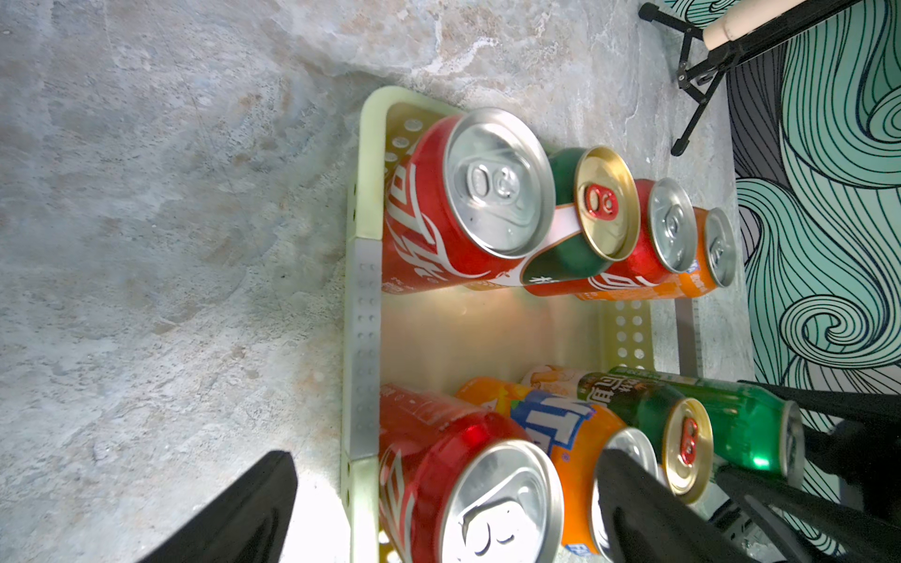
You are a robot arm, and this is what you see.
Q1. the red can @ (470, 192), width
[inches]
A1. 2.8 inches.

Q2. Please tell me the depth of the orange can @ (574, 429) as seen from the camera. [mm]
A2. 146 millimetres.

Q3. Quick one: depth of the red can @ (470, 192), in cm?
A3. 11.2 centimetres.

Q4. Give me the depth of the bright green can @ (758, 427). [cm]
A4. 19.0 centimetres.

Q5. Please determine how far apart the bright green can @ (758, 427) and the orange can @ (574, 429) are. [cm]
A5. 13.9 centimetres.

